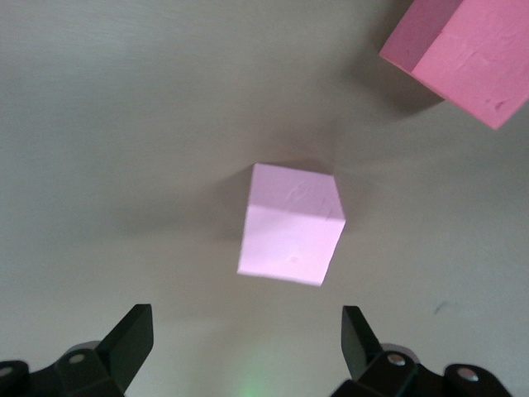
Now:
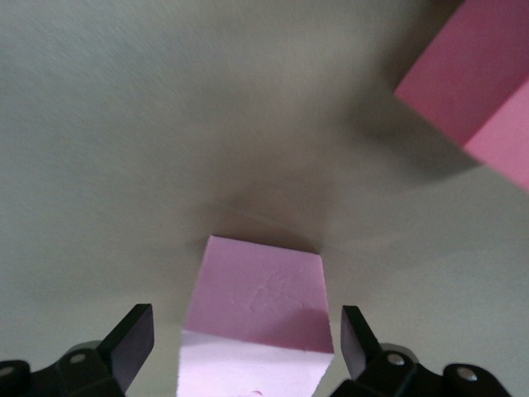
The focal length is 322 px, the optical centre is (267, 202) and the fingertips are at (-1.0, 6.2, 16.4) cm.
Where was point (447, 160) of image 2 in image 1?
[418, 99]
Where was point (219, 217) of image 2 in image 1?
[261, 150]
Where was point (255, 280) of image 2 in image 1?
[290, 186]
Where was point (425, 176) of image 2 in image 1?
[403, 111]
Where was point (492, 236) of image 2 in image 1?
[454, 156]
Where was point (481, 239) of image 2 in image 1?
[447, 159]
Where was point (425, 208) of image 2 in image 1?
[405, 136]
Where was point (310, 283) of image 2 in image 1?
[327, 189]
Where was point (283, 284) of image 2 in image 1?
[309, 188]
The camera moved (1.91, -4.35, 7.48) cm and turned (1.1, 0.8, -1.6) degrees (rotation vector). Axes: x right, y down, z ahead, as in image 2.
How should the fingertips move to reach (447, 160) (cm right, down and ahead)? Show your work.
In image 1: (418, 99)
Lens distortion: small
With the camera's turn undone = (418, 99) rotated by (-1.1, -0.8, 1.6) degrees = (414, 111)
Disparity in y = 111 − 160 = -49 px
Pixels from centre = 111 − 202 = -91 px
Depth = (focal length × move down − pixels from centre × move ahead) / disparity = (322 × (-4.35) − (-91) × 7.48) / (-49) = (-1400.7 − (-680.68)) / (-49) = -720.02 / (-49) = 14.7 cm
Right of the camera = (x − centre x) × depth / focal length = (447 − 267) × 14.7 / 322 = 8.2 cm
Down from the camera = (y − centre y) × depth / focal length = (160 − 202) × 14.7 / 322 = -1.9 cm
From the fingertips = (right, down, depth) − fingertips = (8.2, -1.9, 14.7) − (-1.0, 6.2, 16.4) = (9.2, -8.1, -1.7) cm
Is that point where the fingertips would close? no
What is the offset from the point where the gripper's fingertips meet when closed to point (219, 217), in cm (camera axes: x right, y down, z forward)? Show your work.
In image 1: (261, 150)
Lens distortion: small
With the camera's turn undone = (261, 150) rotated by (-1.1, -0.8, 1.6) degrees = (258, 156)
Disparity in y = 156 − 217 = -61 px
Pixels from centre = 156 − 202 = -46 px
Depth = (focal length × move down − pixels from centre × move ahead) / disparity = (322 × (-4.35) − (-46) × 7.48) / (-61) = (-1400.7 − (-344.08)) / (-61) = -1056.62 / (-61) = 17.3 cm
Right of the camera = (x − centre x) × depth / focal length = (219 − 267) × 17.3 / 322 = -2.6 cm
Down from the camera = (y − centre y) × depth / focal length = (217 − 202) × 17.3 / 322 = 0.8 cm
From the fingertips = (right, down, depth) − fingertips = (-2.6, 0.8, 17.3) − (-1.0, 6.2, 16.4) = (-1.6, -5.4, 0.9) cm
Is that point where the fingertips would close? no
